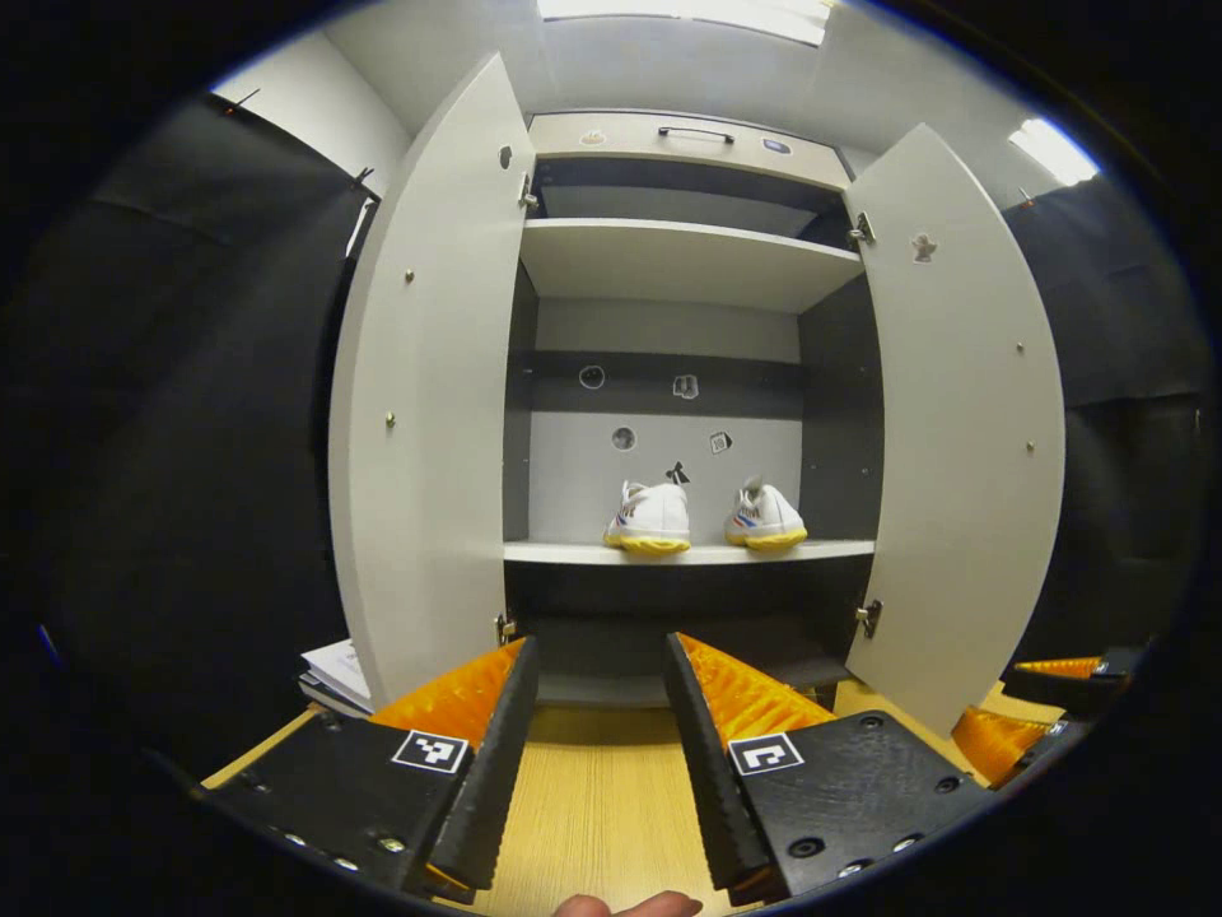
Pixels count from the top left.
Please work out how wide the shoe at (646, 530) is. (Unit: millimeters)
It measures about 69 mm.
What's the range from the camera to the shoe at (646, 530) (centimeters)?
36.0 cm.
